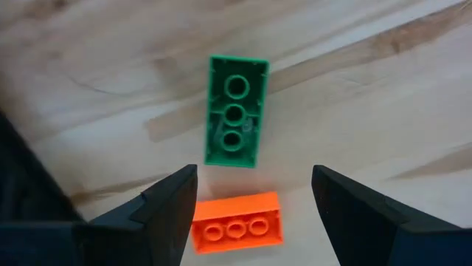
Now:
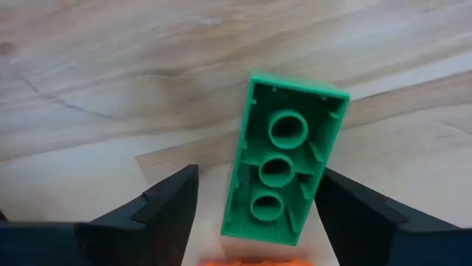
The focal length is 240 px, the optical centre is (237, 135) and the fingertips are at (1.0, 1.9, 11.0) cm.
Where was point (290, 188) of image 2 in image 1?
[246, 128]
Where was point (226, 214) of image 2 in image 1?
[206, 148]
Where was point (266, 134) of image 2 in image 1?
[223, 90]
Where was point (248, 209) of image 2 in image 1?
[220, 144]
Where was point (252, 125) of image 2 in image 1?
[215, 86]
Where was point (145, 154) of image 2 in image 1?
[150, 119]
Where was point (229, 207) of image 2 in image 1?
[208, 143]
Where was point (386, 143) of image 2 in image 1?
[311, 96]
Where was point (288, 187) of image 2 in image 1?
[244, 126]
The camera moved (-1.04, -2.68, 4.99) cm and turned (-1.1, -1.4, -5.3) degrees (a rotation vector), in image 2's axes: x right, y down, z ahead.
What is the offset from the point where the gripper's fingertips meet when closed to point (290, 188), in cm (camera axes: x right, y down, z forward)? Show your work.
Same point in image 1: (246, 128)
Lens distortion: small
Without the rotation = (246, 128) rotated by (1.1, 1.4, 5.3) degrees = (253, 125)
Parallax in y = 125 - 188 = -63 px
Pixels from centre = 125 - 135 = -10 px
Depth = (focal length * move down - pixels from centre * move ahead) / parallax = (240 * (-2.68) - (-10) * 4.99) / (-63) = (-643.2 - (-49.9)) / (-63) = -593.3 / (-63) = 9.4 cm
Right of the camera = (x - centre x) * depth / focal length = (290 - 237) * 9.4 / 240 = 2.1 cm
Down from the camera = (y - centre y) * depth / focal length = (188 - 135) * 9.4 / 240 = 2.1 cm
From the fingertips = (right, down, depth) - fingertips = (2.1, 2.1, 9.4) - (1.0, 1.9, 11.0) = (1.1, 0.2, -1.6) cm
Between the fingers? yes
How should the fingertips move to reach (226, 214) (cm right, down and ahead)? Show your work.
Same point in image 1: (206, 148)
Lens distortion: small
Without the rotation = (206, 148) rotated by (1.1, 1.4, 5.3) degrees = (211, 141)
Parallax in y = 141 - 214 = -73 px
Pixels from centre = 141 - 135 = 6 px
Depth = (focal length * move down - pixels from centre * move ahead) / parallax = (240 * (-2.68) - 6 * 4.99) / (-73) = (-643.2 - 29.94) / (-73) = -673.14 / (-73) = 9.2 cm
Right of the camera = (x - centre x) * depth / focal length = (226 - 237) * 9.2 / 240 = -0.4 cm
Down from the camera = (y - centre y) * depth / focal length = (214 - 135) * 9.2 / 240 = 3.0 cm
From the fingertips = (right, down, depth) - fingertips = (-0.4, 3.0, 9.2) - (1.0, 1.9, 11.0) = (-1.4, 1.1, -1.8) cm
Between the fingers? yes
